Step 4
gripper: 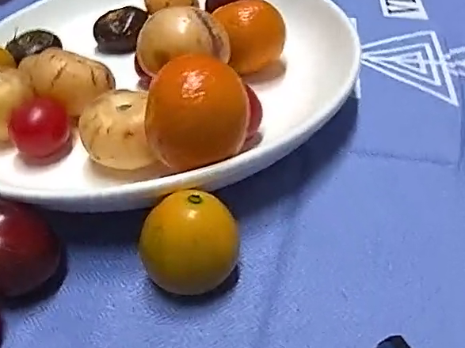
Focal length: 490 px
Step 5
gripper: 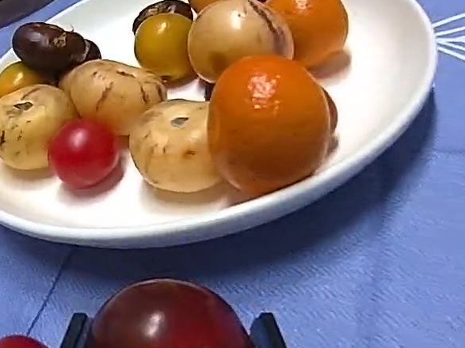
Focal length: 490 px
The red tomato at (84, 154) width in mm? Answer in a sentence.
My estimate is 33 mm.

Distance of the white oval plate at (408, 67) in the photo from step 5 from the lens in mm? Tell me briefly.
196 mm.

